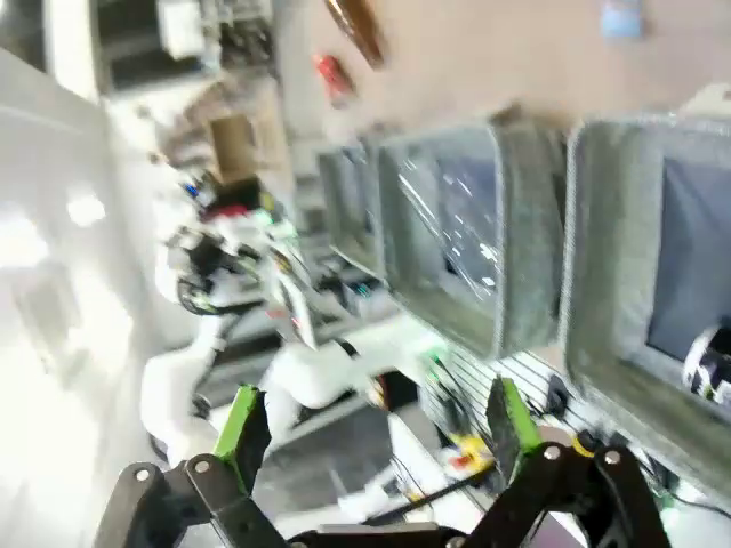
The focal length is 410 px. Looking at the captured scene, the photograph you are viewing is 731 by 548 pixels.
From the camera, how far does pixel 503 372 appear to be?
0.794 m

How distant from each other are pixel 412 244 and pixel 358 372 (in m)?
0.420

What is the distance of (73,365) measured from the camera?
8.118 feet

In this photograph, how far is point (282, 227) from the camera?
7.281 ft

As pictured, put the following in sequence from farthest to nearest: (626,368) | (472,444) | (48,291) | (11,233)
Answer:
1. (48,291)
2. (11,233)
3. (472,444)
4. (626,368)

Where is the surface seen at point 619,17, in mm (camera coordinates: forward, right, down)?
(208, 178, -185)

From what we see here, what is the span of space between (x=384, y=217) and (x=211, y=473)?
0.515 metres

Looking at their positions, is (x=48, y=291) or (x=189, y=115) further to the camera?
(x=189, y=115)

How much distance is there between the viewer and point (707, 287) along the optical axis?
0.236 m

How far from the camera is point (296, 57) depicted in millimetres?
3569

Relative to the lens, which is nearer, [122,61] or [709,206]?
[709,206]

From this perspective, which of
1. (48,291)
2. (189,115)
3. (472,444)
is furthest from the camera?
(189,115)

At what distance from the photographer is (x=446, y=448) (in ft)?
3.410

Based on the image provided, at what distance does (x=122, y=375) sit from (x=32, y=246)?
60.75 inches

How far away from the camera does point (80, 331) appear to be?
2.777 meters

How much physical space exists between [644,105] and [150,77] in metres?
5.810

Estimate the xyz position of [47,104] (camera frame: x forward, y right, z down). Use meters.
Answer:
(2.859, -3.069, -1.705)

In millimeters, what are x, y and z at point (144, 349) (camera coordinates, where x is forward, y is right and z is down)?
(4268, -2561, 790)

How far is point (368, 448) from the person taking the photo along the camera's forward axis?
3.815 meters

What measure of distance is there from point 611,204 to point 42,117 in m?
4.275

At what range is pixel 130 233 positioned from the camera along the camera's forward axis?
4.965 meters

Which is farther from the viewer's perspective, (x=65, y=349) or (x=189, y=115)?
(x=189, y=115)

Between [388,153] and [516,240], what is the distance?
28.7 centimetres
